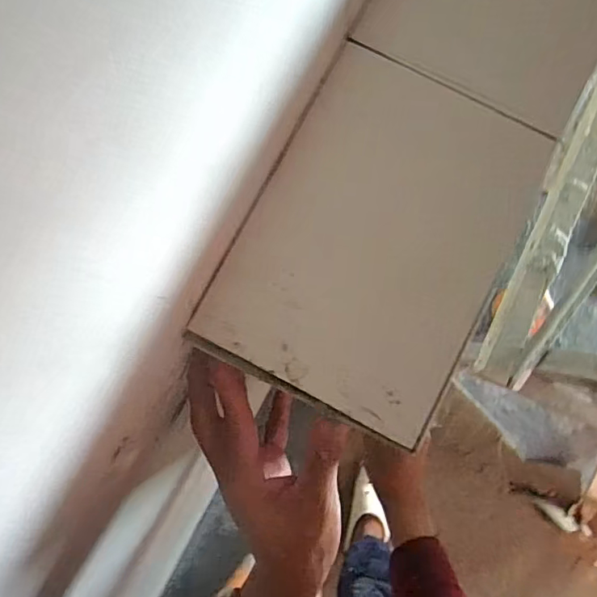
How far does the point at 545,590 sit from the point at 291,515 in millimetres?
1148

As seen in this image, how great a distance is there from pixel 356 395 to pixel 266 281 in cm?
8.2

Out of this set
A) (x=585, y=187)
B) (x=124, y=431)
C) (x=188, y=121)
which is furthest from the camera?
(x=585, y=187)

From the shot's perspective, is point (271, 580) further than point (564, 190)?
No

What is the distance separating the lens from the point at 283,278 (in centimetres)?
28.7

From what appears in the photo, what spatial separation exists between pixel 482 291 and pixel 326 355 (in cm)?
9.7

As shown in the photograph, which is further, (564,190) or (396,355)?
(564,190)

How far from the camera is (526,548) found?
1139mm

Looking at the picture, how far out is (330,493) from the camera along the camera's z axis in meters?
0.309

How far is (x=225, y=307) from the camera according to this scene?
0.936 feet

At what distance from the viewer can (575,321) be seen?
3.959ft

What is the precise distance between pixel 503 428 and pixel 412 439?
0.999 meters

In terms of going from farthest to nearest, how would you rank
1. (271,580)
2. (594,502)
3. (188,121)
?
(594,502) > (271,580) > (188,121)

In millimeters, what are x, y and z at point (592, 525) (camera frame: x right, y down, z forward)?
(690, 532, 1141)

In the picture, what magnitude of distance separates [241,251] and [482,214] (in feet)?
0.462

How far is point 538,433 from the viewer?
115.5cm

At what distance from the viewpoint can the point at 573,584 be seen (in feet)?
3.696

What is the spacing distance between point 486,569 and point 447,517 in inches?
5.57

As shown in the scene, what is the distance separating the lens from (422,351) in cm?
27.9

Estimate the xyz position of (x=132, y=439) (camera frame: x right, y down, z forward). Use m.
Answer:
(-0.097, 0.083, 0.298)

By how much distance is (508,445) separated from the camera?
1.142 metres

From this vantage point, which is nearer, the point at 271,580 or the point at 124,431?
the point at 124,431

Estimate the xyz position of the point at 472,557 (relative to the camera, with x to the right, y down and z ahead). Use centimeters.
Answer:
(40.8, 60.8, 115.5)
